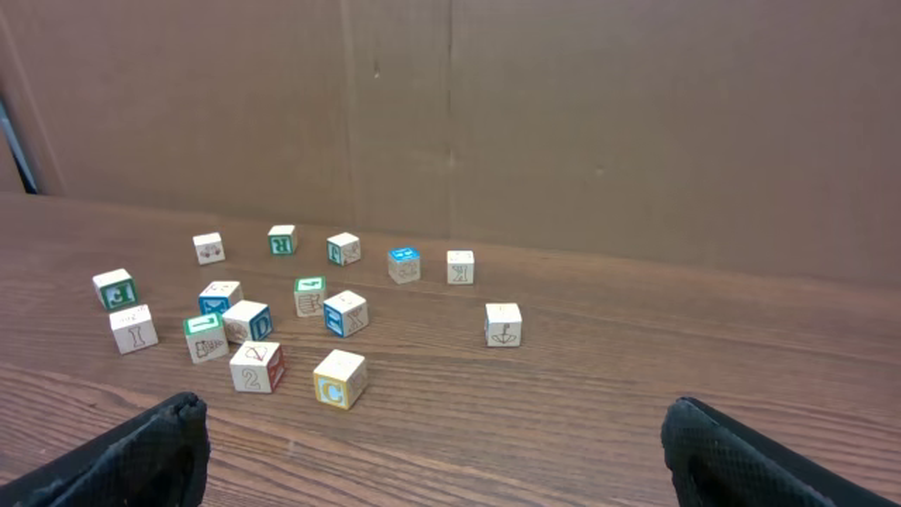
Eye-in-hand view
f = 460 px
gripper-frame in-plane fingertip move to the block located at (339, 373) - 81 millimeters left / 154 millimeters down
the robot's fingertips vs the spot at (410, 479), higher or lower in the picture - higher
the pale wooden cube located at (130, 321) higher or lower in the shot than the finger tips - higher
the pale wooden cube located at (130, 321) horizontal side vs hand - left
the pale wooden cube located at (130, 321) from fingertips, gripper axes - 284 millimeters left / 154 millimeters down / 268 millimeters forward
